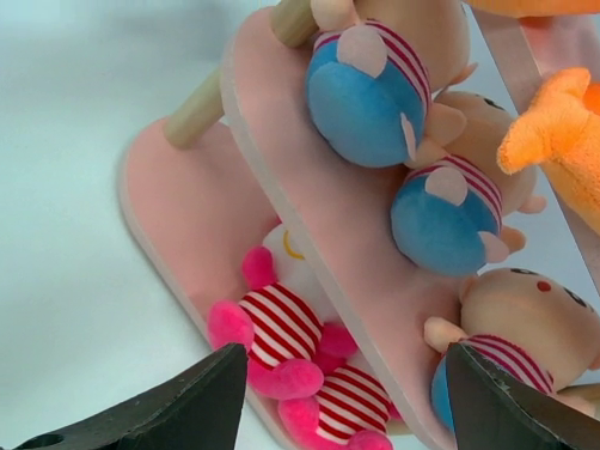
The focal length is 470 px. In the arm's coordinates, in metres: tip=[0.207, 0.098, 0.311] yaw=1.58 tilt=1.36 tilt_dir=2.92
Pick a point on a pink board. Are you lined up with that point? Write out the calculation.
Pink board: pixel (331, 202)
Spot straight below the gripper: (52, 423)
Offset right in the image ≈ 0.087 m
Offset up in the image ≈ 0.142 m
Image right, in the arm's axes = (cos(yaw), sin(yaw)) = (cos(1.58), sin(1.58)) = (-0.009, 1.000)
Image up, in the arm's axes = (-sin(yaw), cos(yaw)) = (-1.000, -0.009)
Move = offset right × image right + offset up × image up = 0.087 × (-0.009, 1.000) + 0.142 × (-1.000, -0.009) = (-0.143, 0.086) m
New position = tip + move = (0.207, 0.098) + (-0.143, 0.086) = (0.064, 0.184) m
Distance to move = √((-0.143)² + 0.086²) = 0.167 m
Lined up (within 0.02 m)? 0.167 ≥ 0.02, so no
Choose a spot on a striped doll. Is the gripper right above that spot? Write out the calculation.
Striped doll: pixel (337, 424)
Spot straight below the gripper: (52, 423)
Offset right in the image ≈ 0.208 m
Offset up in the image ≈ 0.011 m
Image right, in the arm's axes = (cos(yaw), sin(yaw)) = (cos(1.58), sin(1.58)) = (-0.009, 1.000)
Image up, in the arm's axes = (-sin(yaw), cos(yaw)) = (-1.000, -0.009)
Move = offset right × image right + offset up × image up = 0.208 × (-0.009, 1.000) + 0.011 × (-1.000, -0.009) = (-0.013, 0.208) m
New position = tip + move = (0.207, 0.098) + (-0.013, 0.208) = (0.194, 0.306) m
Distance to move = √((-0.013)² + 0.208²) = 0.208 m
Lined up (within 0.02 m)? 0.208 ≥ 0.02, so no
